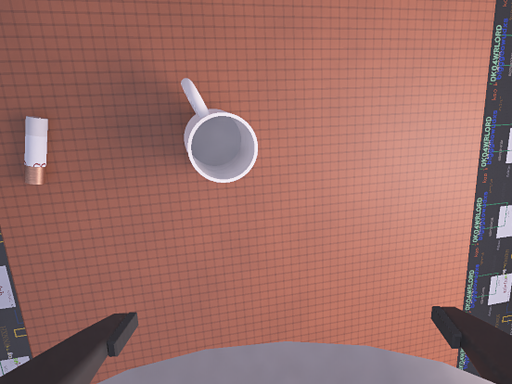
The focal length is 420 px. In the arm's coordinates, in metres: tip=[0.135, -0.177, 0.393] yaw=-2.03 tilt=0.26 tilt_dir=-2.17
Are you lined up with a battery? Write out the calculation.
Battery: pixel (35, 149)
Spot straight below the gripper: (197, 150)
Error right in the image ≈ -0.153 m
Error up in the image ≈ 0.009 m
Image right, in the arm's axes = (cos(yaw), sin(yaw)) = (cos(-2.03), sin(-2.03)) = (-0.443, -0.896)
Image up, in the arm's axes = (-sin(yaw), cos(yaw)) = (0.896, -0.443)
Move = error right × image right + error up × image up = -0.153 × (-0.443, -0.896) + 0.009 × (0.896, -0.443) = (0.076, 0.133) m
Target = tip + move = (0.135, -0.177) + (0.076, 0.133) = (0.211, -0.044) m
Length of the move = √(0.076² + 0.133²) = 0.153 m
Lined up (within 0.02 m)? 0.153 ≥ 0.02, so no
